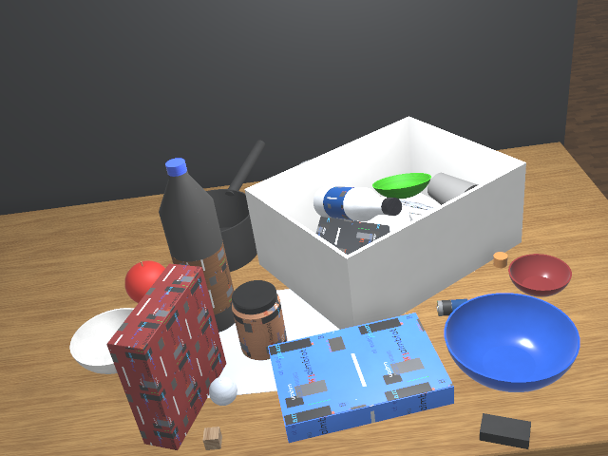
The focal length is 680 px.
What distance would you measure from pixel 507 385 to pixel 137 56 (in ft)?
3.260

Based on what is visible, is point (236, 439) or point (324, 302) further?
point (324, 302)

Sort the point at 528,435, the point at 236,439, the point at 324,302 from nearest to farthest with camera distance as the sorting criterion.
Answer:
1. the point at 528,435
2. the point at 236,439
3. the point at 324,302

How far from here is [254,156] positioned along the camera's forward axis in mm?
1473

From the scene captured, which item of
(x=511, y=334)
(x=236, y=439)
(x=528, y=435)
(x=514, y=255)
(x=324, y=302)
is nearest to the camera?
(x=528, y=435)

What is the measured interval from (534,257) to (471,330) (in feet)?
0.708

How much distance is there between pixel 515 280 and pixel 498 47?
578mm

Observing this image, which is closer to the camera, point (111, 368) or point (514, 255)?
point (111, 368)

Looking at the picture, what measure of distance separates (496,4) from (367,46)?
278mm

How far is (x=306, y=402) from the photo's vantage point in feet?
3.192

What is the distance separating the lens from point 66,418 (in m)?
1.054

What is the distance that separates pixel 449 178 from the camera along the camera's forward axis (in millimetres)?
1229

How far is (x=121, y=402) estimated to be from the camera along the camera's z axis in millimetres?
1068

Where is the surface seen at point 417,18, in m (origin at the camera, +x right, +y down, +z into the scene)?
(0.237, -0.437, 1.423)

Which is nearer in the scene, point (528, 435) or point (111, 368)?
point (528, 435)

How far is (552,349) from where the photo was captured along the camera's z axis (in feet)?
3.365

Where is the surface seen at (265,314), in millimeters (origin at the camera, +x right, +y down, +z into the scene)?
(-59, 134, 1054)

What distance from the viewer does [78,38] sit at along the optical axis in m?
1.413

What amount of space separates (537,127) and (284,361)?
88.7cm

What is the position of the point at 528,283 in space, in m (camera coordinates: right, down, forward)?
(0.388, 0.096, 1.178)

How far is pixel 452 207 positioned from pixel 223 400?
477 millimetres

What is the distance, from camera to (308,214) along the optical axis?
4.411 ft

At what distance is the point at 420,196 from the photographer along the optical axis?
1461 millimetres
